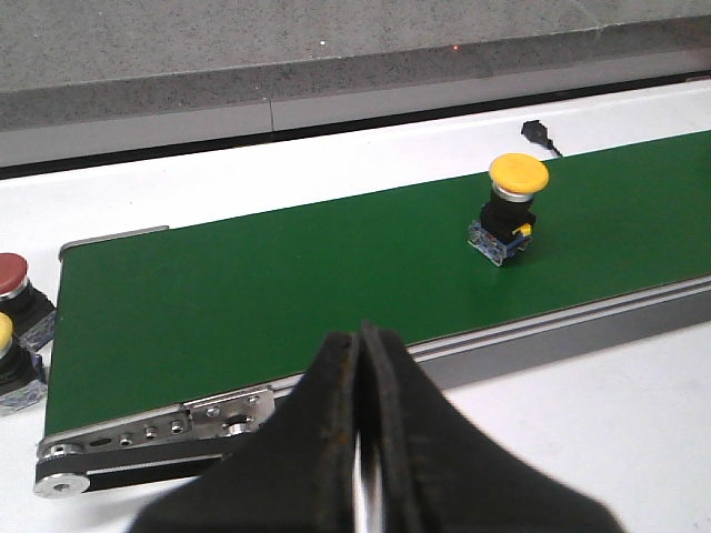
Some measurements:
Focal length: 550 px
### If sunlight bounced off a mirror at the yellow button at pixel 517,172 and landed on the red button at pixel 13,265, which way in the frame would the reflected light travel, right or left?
Left.

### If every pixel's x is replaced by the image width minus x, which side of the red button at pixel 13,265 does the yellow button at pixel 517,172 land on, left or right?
Left.

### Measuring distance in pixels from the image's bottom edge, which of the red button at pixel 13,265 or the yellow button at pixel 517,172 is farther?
The yellow button.

